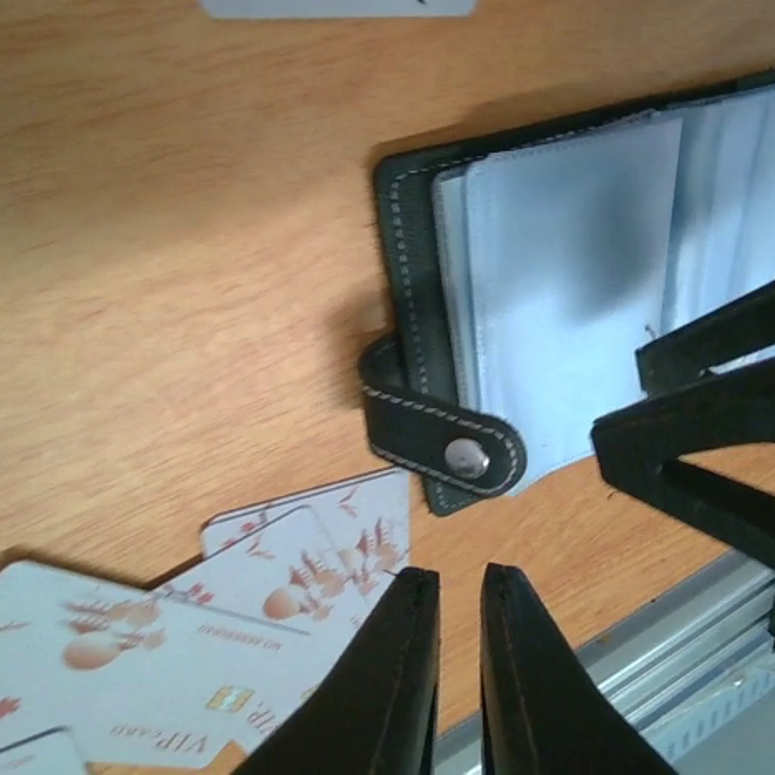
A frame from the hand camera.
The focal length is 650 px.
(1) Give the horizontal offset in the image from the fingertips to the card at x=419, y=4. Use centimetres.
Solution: Left: 0.9 cm
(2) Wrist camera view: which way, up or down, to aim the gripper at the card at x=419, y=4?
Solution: Up
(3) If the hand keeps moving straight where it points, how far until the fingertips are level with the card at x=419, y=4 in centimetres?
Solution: 7.3 cm
